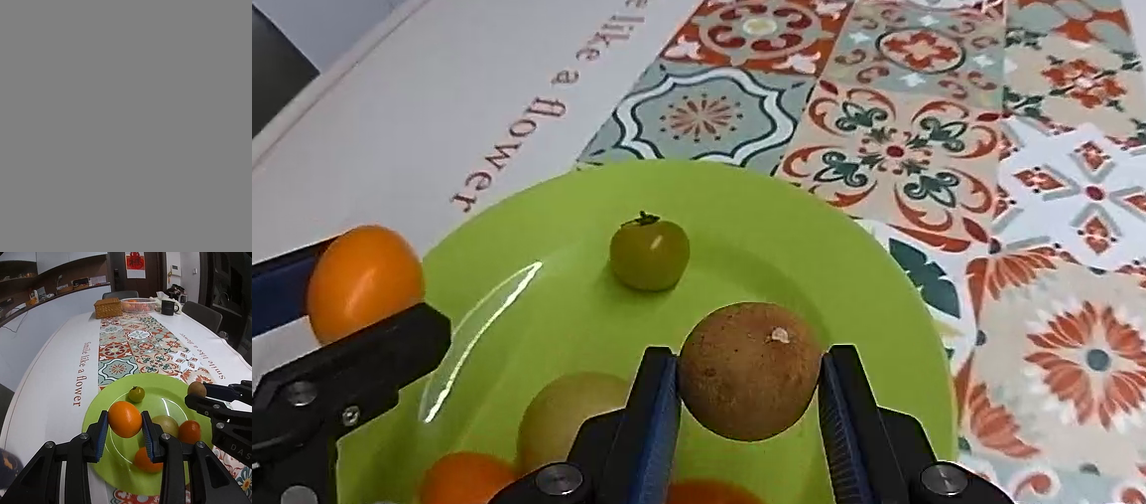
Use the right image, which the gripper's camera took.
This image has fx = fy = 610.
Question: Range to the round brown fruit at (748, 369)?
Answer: 10.3 centimeters

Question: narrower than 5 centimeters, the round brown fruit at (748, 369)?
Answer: Yes

